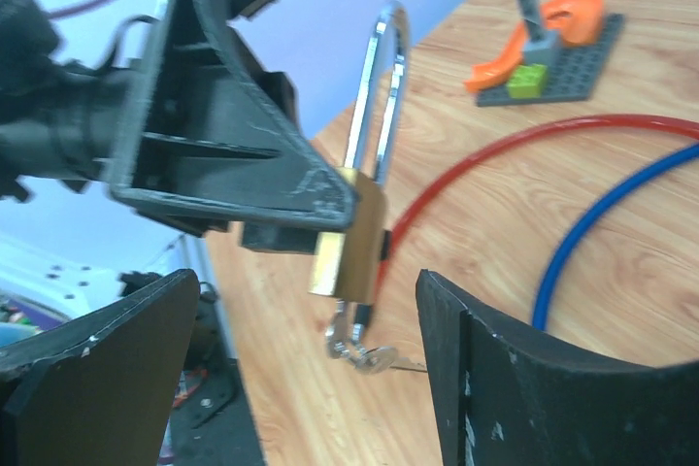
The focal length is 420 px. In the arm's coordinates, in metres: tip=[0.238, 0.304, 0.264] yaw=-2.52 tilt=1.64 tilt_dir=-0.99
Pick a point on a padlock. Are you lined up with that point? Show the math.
Padlock: at (349, 251)
Going straight down, the gripper lands at: (336, 312)
Offset right in the image ≈ 0.020 m
Offset up in the image ≈ 0.003 m
Image right, in the arm's axes = (cos(yaw), sin(yaw)) = (cos(-2.52), sin(-2.52)) = (-0.813, -0.582)
Image up, in the arm's axes = (-sin(yaw), cos(yaw)) = (0.582, -0.813)
Move = offset right * image right + offset up * image up = 0.020 * (-0.813, -0.582) + 0.003 * (0.582, -0.813) = (-0.015, -0.014) m
Goal = tip + move = (0.238, 0.304) + (-0.015, -0.014) = (0.223, 0.290) m
Distance to move = sqrt((-0.015)^2 + (-0.014)^2) = 0.021 m
Lined up (within 0.02 m)? 0.021 >= 0.02, so no
